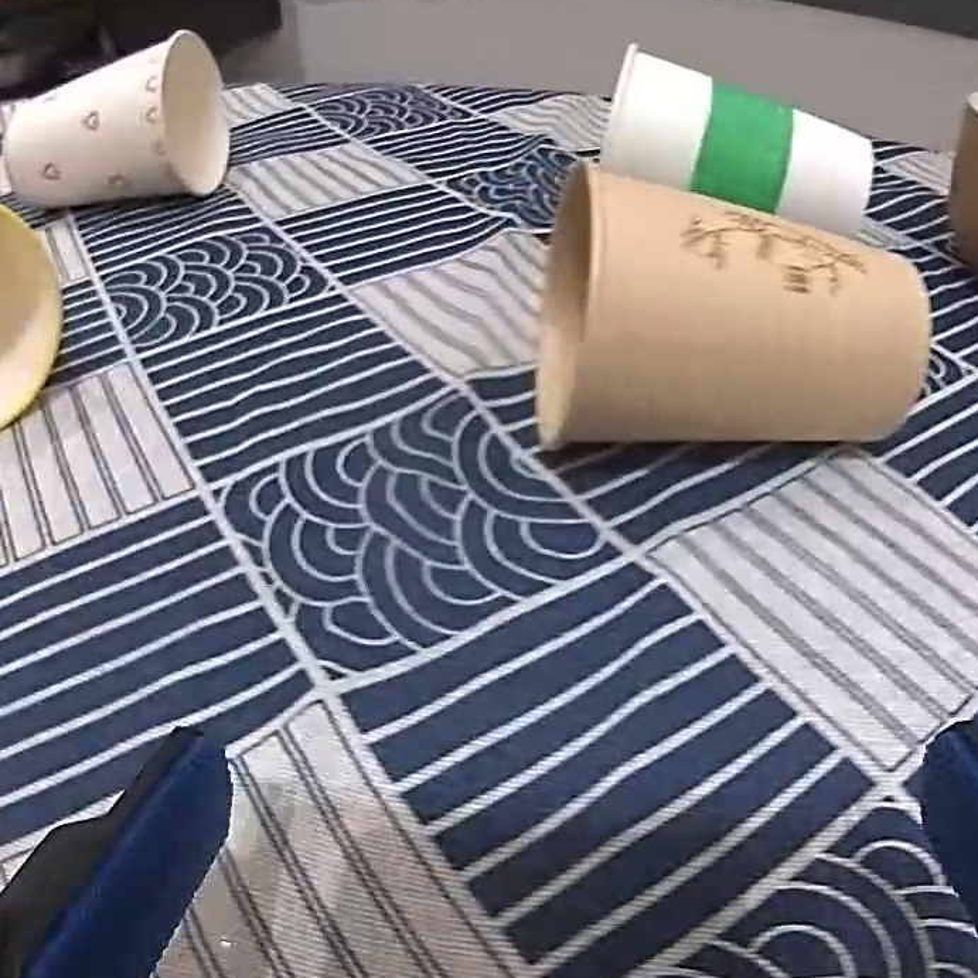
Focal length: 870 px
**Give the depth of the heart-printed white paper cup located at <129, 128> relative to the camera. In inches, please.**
11.8 in

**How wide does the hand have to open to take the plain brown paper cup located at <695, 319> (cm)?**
5.4 cm

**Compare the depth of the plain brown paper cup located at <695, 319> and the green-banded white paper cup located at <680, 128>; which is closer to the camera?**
the plain brown paper cup

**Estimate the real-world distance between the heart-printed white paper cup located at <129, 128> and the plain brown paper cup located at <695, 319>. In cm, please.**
26.1 cm

